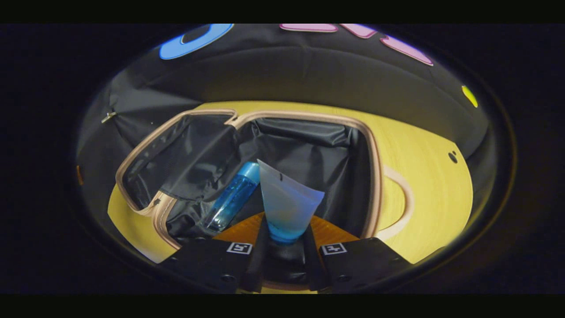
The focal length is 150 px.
Of the pale blue tube at (284, 203) and the suitcase at (375, 176), which sits deeper in the scene? the suitcase
Estimate the real-world distance between the suitcase at (375, 176) and the spot at pixel (340, 152). Say it as you would aloud. eleven centimetres
I wonder if the spot at pixel (230, 90) is further away from the camera than the spot at pixel (340, 152). yes
